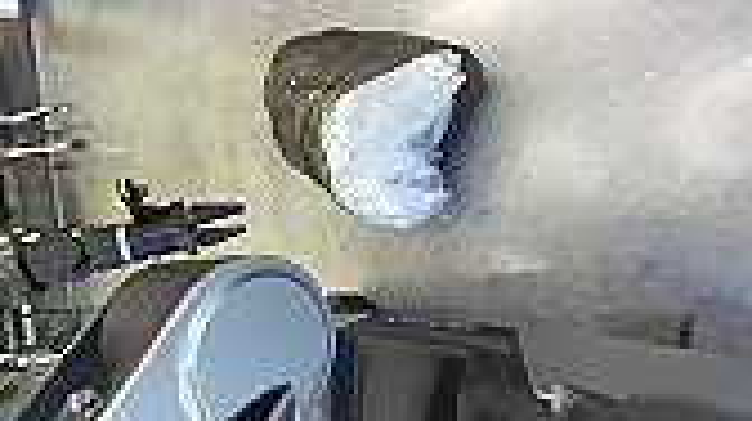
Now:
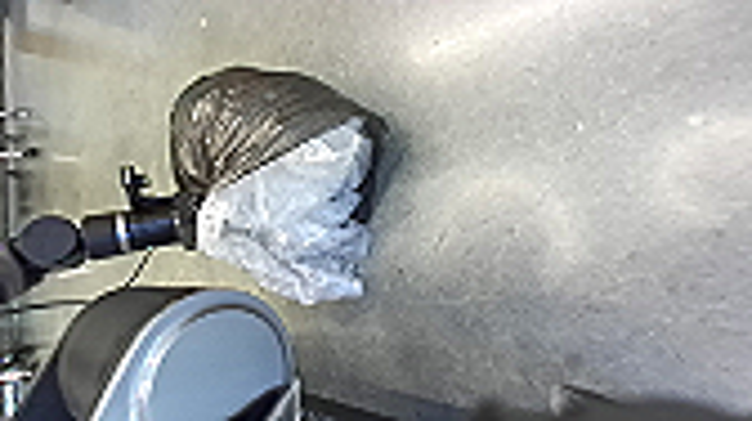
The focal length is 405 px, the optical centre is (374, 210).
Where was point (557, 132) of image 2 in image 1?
[628, 80]
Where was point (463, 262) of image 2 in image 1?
[543, 198]
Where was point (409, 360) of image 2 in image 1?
[494, 288]
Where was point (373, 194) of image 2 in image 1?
[455, 149]
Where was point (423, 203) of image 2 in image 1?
[503, 153]
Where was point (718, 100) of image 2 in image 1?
out of view
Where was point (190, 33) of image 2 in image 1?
[250, 17]
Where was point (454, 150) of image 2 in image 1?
[531, 104]
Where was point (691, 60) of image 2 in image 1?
[747, 11]
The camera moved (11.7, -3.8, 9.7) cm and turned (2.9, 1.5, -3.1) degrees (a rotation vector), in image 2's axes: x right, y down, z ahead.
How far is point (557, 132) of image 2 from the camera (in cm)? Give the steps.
In image 1: (628, 80)
Lens distortion: small
Corrected for the turn = (628, 80) rotated by (-2.9, -1.5, 3.1) degrees = (616, 117)
Shift in x = 616 - 557 = 59 px
Pixels from centre = 616 - 374 = 242 px
Depth = (focal length * move right - pixels from centre * move ahead) / shift = (405 * 11.7 - 242 * 9.7) / 59 = (4738.5 - 2347.4) / 59 = 2391.1 / 59 = 40.5 cm
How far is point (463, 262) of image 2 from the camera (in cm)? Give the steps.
In image 1: (543, 198)
Lens distortion: small
Corrected for the turn = (543, 198) rotated by (-2.9, -1.5, 3.1) degrees = (531, 227)
Shift in x = 531 - 463 = 68 px
Pixels from centre = 531 - 374 = 157 px
Depth = (focal length * move right - pixels from centre * move ahead) / shift = (405 * 11.7 - 157 * 9.7) / 68 = (4738.5 - 1522.9) / 68 = 3215.6 / 68 = 47.3 cm
